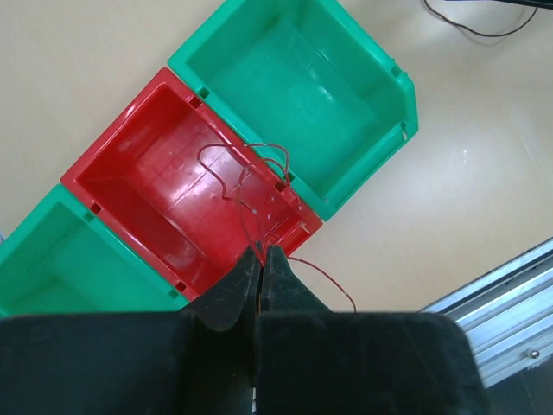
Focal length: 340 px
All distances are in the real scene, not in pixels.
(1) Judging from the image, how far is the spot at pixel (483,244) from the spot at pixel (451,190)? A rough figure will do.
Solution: About 3 inches, straight-line.
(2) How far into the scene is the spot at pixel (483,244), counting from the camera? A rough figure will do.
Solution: It's 14 inches away.
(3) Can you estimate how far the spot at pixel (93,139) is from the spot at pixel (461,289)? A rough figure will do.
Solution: My estimate is 16 inches.
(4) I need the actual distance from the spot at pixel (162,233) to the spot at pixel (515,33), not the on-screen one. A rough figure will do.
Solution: Estimated: 15 inches.
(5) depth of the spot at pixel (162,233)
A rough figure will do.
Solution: Its depth is about 12 inches.
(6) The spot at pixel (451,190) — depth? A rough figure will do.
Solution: I'd estimate 13 inches.
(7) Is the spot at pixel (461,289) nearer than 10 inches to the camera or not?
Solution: No
